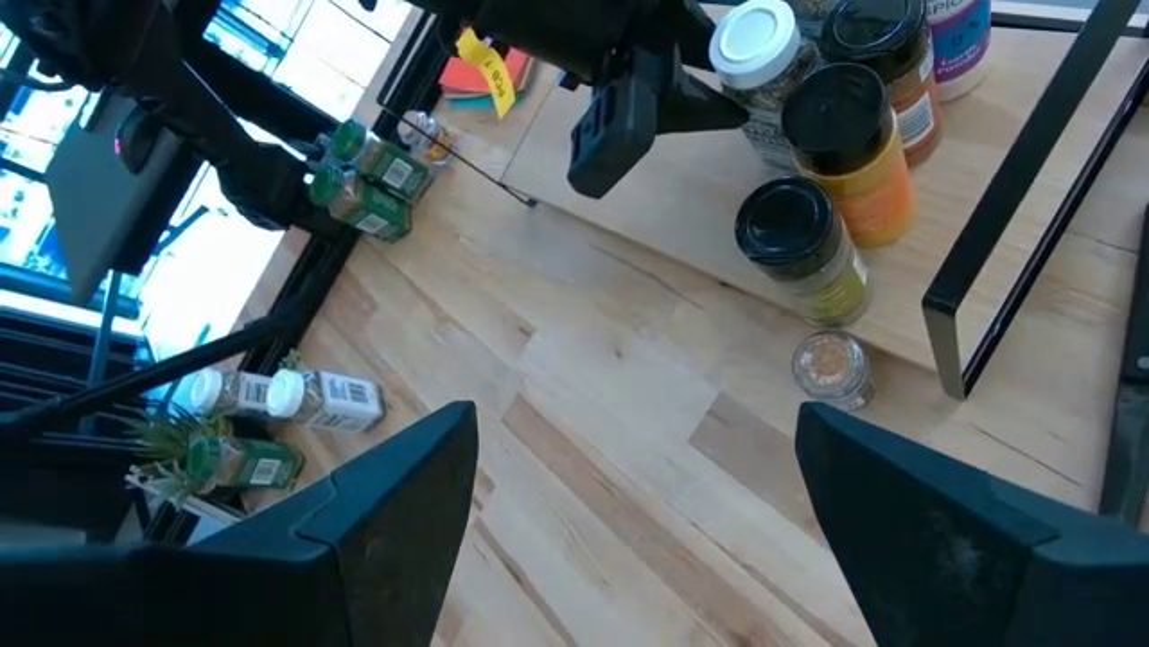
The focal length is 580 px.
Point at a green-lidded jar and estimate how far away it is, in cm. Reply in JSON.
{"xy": [228, 460], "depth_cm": 60.9}
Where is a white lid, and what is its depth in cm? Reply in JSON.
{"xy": [289, 385], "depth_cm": 54.0}
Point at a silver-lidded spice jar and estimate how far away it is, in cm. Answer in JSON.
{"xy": [763, 56], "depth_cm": 28.7}
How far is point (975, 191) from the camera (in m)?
0.317
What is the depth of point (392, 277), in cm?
67.6
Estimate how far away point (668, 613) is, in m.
0.392
